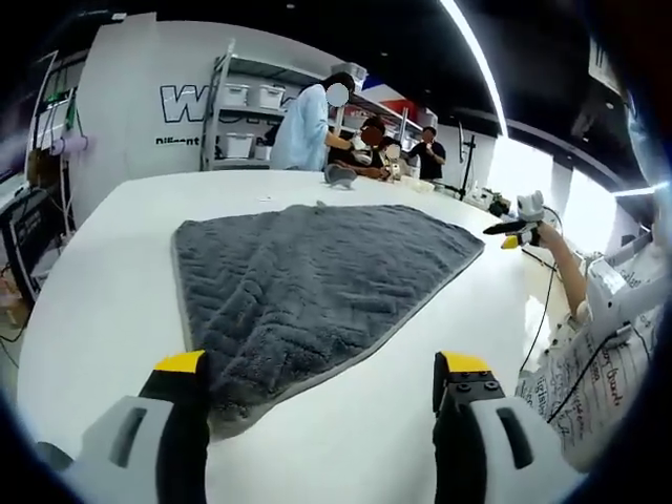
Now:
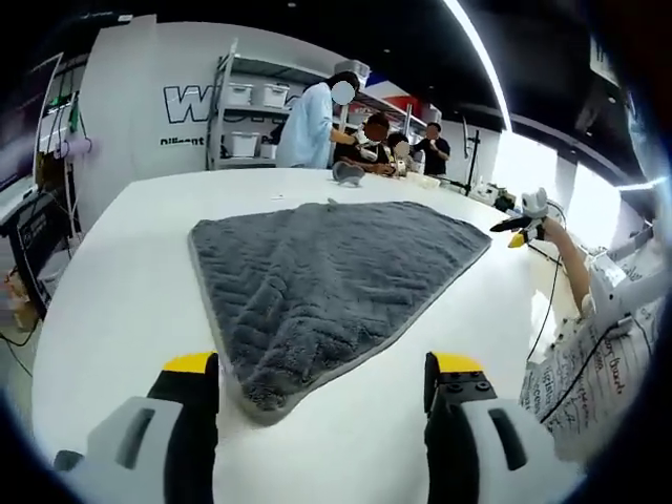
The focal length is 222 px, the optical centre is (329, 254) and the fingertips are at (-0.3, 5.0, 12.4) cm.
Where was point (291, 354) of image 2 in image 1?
[255, 364]
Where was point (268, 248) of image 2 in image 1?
[248, 251]
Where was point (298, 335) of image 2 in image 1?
[265, 344]
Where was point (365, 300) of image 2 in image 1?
[345, 307]
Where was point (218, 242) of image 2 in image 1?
[198, 243]
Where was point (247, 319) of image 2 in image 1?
[217, 324]
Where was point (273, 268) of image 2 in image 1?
[249, 272]
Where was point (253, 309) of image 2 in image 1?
[225, 313]
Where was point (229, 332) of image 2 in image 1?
[199, 337]
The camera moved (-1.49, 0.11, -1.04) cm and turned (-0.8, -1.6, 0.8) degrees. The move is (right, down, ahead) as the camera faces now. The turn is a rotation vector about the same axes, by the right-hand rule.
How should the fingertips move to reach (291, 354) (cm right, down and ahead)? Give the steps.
Match in image 1: (255, 364)
Lens distortion: too large to triangulate
Estimated depth ≈ 12.6 cm
Right of the camera ≈ -2.4 cm
Down from the camera ≈ 6.2 cm
Offset = (right, down, depth) − fingertips = (-2.4, 6.2, 12.6) − (-0.3, 5.0, 12.4) = (-2.1, 1.2, 0.2) cm
Between the fingers? maybe
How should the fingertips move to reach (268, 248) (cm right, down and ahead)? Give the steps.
Match in image 1: (248, 251)
Lens distortion: too large to triangulate
Estimated depth ≈ 26.9 cm
Right of the camera ≈ -7.7 cm
Down from the camera ≈ -0.7 cm
Offset = (right, down, depth) − fingertips = (-7.7, -0.7, 26.9) − (-0.3, 5.0, 12.4) = (-7.4, -5.7, 14.5) cm
Between the fingers? no
